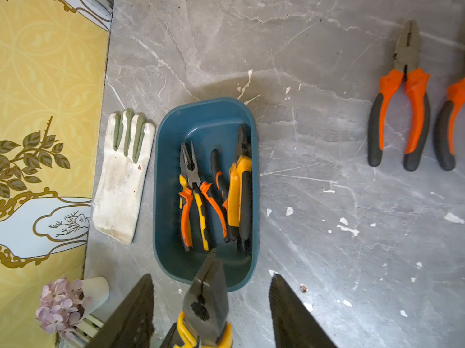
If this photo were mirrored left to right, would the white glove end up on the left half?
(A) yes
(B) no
B
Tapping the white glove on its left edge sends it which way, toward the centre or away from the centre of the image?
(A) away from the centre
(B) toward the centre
B
